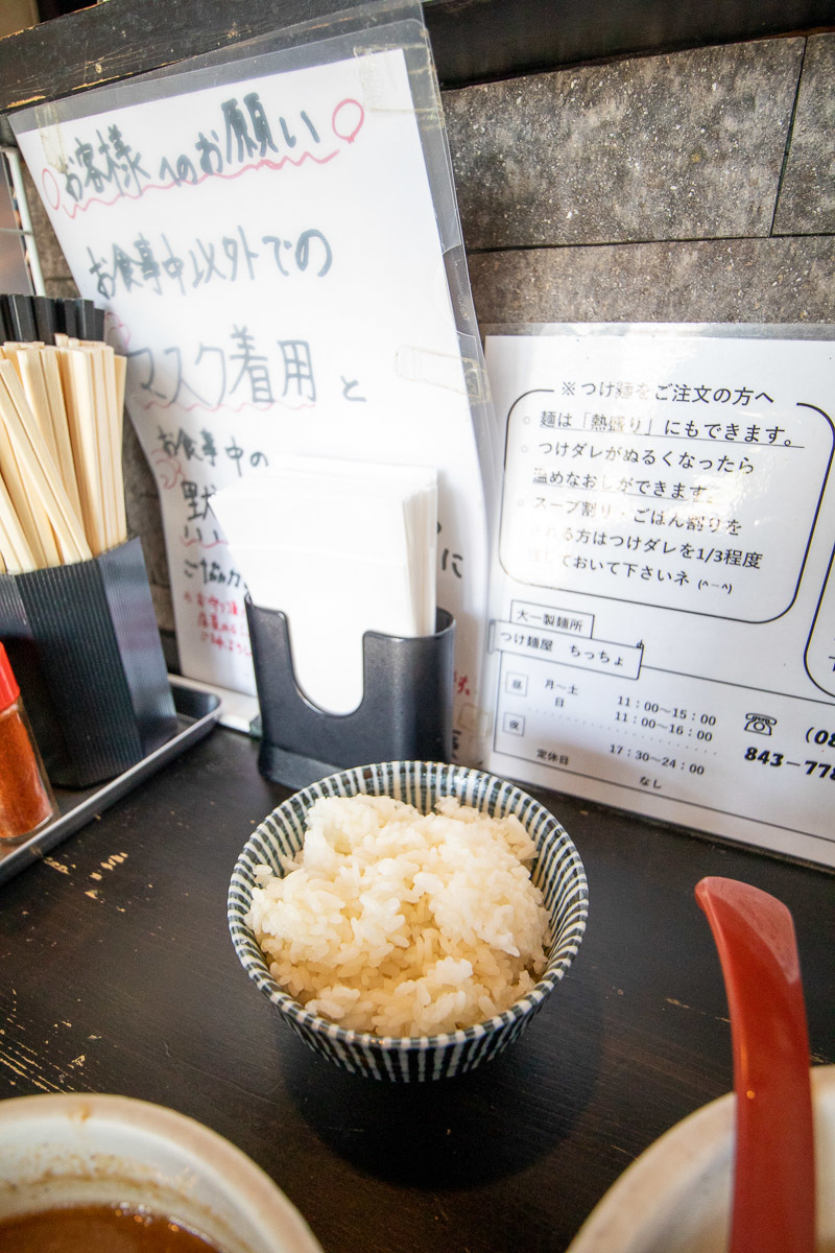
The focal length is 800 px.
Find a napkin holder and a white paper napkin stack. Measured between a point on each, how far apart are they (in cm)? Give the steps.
Napkin holder: at (375, 722), depth: about 36.4 cm
White paper napkin stack: at (337, 562), depth: about 34.4 cm
Gap across the image: about 7.3 cm
Depth gap = 36.4 - 34.4 = 2.0 cm
Straight-line distance = sqrt(gap across the image^2 + depth gap^2) = sqrt(7.3^2 + 2.0^2) = 7.6 cm
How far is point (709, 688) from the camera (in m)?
0.348
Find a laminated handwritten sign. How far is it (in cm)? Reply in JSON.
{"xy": [276, 297], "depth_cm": 35.5}
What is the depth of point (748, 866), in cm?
35.9
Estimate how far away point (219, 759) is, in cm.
43.1
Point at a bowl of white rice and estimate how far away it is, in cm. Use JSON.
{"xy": [408, 915], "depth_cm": 28.0}
